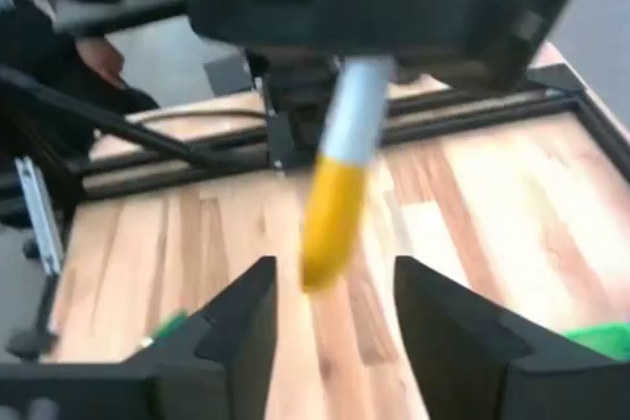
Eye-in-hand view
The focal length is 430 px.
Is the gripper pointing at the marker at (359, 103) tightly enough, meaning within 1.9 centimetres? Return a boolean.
False
